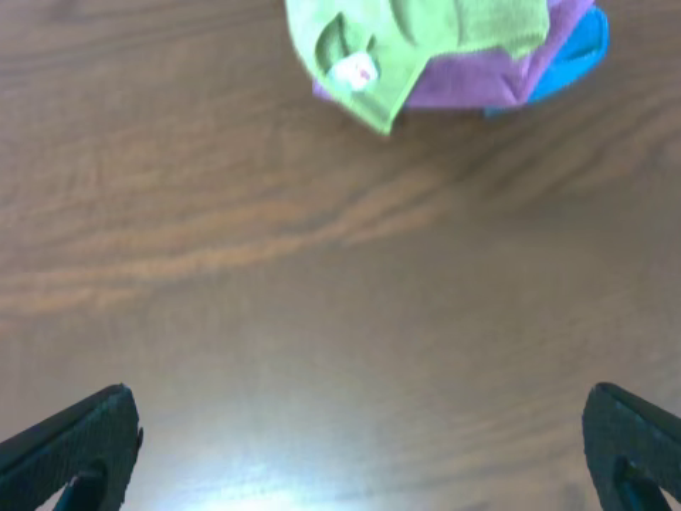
**Question:** What's the range from the camera to the spot at (314,57)? A rough figure will do.
**Answer:** The scene depth at the spot at (314,57) is 11in.

**Question:** In terms of distance from the camera, does the spot at (104,54) exceed the spot at (450,266)? Yes or no?
**Answer:** Yes.

**Question:** Which is nearer to us in this shot, the spot at (515,53) or the spot at (200,229)?
**Answer:** Comparing the spot at (515,53) with the spot at (200,229), the nearer to the camera is the spot at (515,53).

**Question:** Is the spot at (629,71) at less than 10in from the camera? Yes or no?
**Answer:** No.

**Question:** If I'm looking through this camera, how far away is the spot at (427,430)? A rough figure will do.
**Answer:** The picture puts the spot at (427,430) at a depth of 11in.

**Question:** Next, the distance between the spot at (515,53) and the spot at (629,71). A rough figure will do.
**Answer:** The vector from the spot at (515,53) to the spot at (629,71) has a length of 4in.

